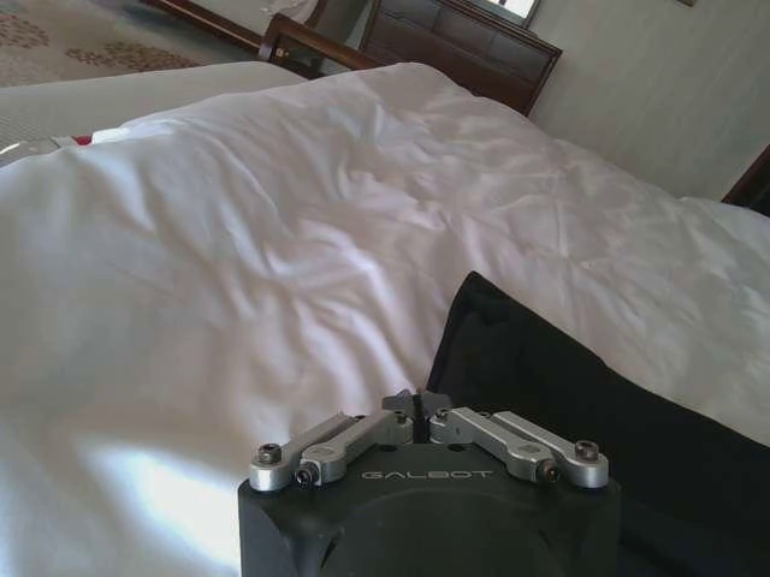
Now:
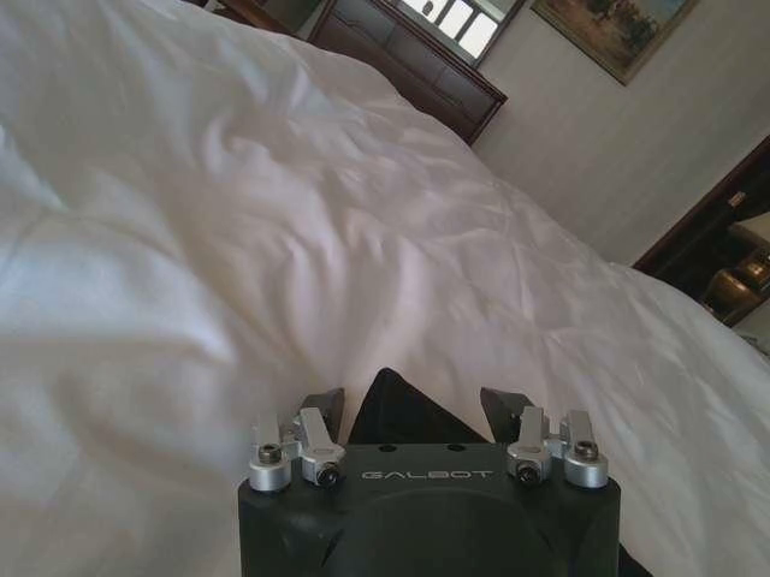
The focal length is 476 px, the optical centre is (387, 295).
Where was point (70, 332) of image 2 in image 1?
[329, 279]
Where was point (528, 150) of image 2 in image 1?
[594, 97]
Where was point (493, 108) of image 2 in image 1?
[550, 64]
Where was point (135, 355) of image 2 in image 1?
[354, 285]
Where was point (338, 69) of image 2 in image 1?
[399, 82]
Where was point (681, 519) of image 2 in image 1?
[669, 364]
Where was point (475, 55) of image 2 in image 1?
[524, 15]
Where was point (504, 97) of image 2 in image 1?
[559, 51]
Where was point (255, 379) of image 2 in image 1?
[401, 290]
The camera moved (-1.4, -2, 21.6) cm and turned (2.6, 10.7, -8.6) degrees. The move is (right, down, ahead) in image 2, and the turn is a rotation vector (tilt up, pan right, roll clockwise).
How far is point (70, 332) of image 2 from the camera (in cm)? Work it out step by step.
Same point in image 1: (329, 279)
Lens distortion: small
With the camera's turn undone = (329, 279) rotated by (-2.6, -10.7, 8.6) degrees = (238, 285)
Parallax in x = 238 - 70 = 168 px
Pixels from centre = 238 - 387 = -149 px
Depth = (focal length * move right - pixels from centre * move ahead) / parallax = (476 * (-1.4) - (-149) * 21.6) / 168 = (-666.4 - (-3218.4)) / 168 = 2552 / 168 = 15.2 cm
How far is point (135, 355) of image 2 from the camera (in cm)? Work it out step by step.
Same point in image 1: (354, 285)
Lens distortion: small
With the camera's turn undone = (354, 285) rotated by (-2.6, -10.7, 8.6) degrees = (263, 295)
Parallax in x = 263 - 135 = 128 px
Pixels from centre = 263 - 387 = -124 px
Depth = (focal length * move right - pixels from centre * move ahead) / parallax = (476 * (-1.4) - (-124) * 21.6) / 128 = (-666.4 - (-2678.4)) / 128 = 2012 / 128 = 15.7 cm
